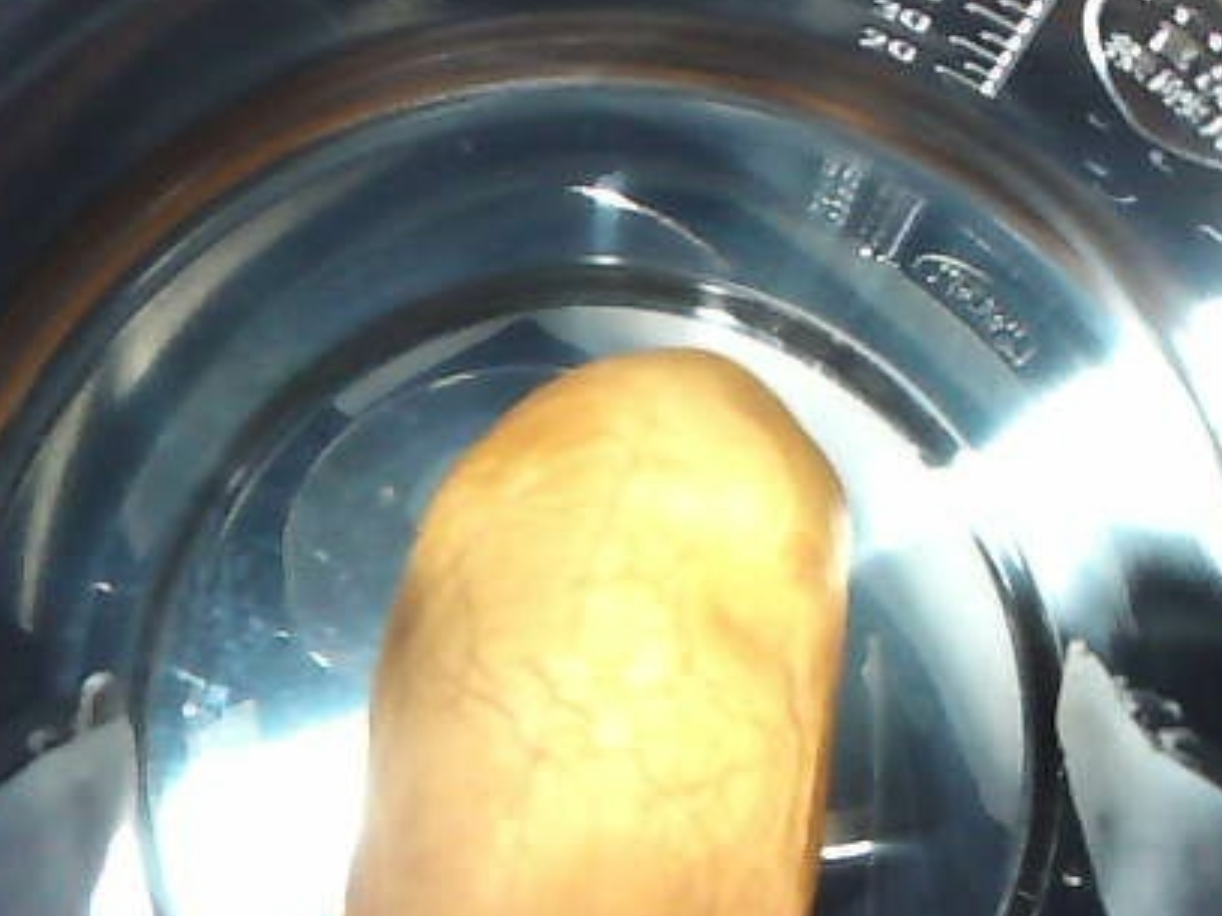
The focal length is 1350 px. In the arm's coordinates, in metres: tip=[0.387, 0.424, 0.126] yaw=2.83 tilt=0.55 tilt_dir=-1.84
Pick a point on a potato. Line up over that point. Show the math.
Potato: at (601, 746)
Where the gripper would land: (607, 717)
Offset right in the picture ≈ 0.000 m
Offset up in the picture ≈ -0.003 m
Picture right, in the arm's axes = (cos(yaw), sin(yaw)) = (cos(2.83), sin(2.83)) = (-0.952, 0.307)
Picture up, in the arm's axes = (-sin(yaw), cos(yaw)) = (-0.307, -0.952)
Move = offset right · picture right + offset up · picture up = 0.000 · (-0.952, 0.307) + (-0.003) · (-0.307, -0.952) = (0.001, 0.003) m
Target = tip + move = (0.387, 0.424) + (0.001, 0.003) = (0.388, 0.427) m
Length of the move = √(0.001² + 0.003²) = 0.003 m
Lined up before moving (within 0.02 m)? 0.003 < 0.02, so yes
